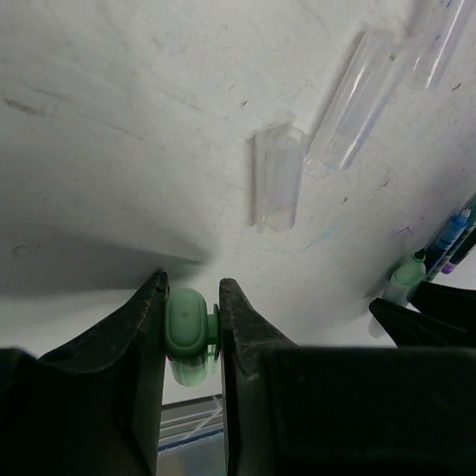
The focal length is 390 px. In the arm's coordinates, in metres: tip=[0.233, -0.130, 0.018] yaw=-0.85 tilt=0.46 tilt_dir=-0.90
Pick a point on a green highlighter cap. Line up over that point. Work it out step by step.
Green highlighter cap: pixel (187, 327)
Where the gripper would land: (188, 271)
Offset right in the image ~ -0.012 m
Offset up in the image ~ 0.016 m (measured in the arm's xy plane; from this camera angle, the point appears below the landing spot)
Image right, in the arm's axes = (cos(yaw), sin(yaw)) = (cos(-0.85), sin(-0.85)) = (0.660, -0.751)
Image up, in the arm's axes = (-sin(yaw), cos(yaw)) = (0.751, 0.660)
Move = offset right * image right + offset up * image up = -0.012 * (0.660, -0.751) + 0.016 * (0.751, 0.660) = (0.004, 0.020) m
Target = tip + move = (0.233, -0.130) + (0.004, 0.020) = (0.237, -0.110) m
Distance to move = sqrt(0.004**2 + 0.020**2) = 0.02040 m
Lined up before moving (within 0.02 m)? 0.02040 >= 0.02, so no
